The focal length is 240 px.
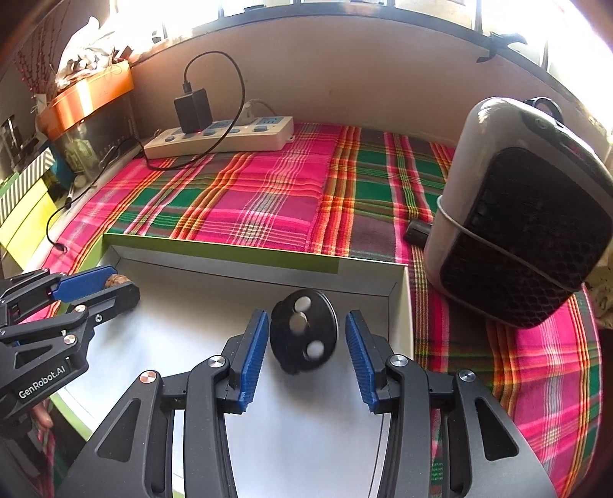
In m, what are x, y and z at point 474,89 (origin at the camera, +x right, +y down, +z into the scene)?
(0.258, -0.256, 0.217)

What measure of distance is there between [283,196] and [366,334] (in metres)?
0.161

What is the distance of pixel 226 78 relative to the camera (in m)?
0.310

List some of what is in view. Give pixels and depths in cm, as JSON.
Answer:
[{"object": "plaid cloth", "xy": [267, 191], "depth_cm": 22.6}]

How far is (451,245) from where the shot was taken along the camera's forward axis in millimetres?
111

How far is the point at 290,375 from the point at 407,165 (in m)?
0.265

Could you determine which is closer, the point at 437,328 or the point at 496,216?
the point at 496,216

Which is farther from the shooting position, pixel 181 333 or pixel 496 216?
pixel 181 333

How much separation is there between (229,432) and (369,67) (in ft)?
1.420

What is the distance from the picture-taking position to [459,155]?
3.65 inches

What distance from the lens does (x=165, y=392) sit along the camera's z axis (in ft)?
0.205

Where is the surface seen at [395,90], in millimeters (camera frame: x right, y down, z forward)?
(139, -253, 274)

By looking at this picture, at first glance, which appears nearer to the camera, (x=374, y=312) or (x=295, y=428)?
(x=295, y=428)

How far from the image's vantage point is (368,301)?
0.470ft

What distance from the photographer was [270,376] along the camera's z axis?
0.119 metres

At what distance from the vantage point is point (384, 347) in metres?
0.086

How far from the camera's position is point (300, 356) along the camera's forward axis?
110 millimetres

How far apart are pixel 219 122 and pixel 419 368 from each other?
0.405 metres
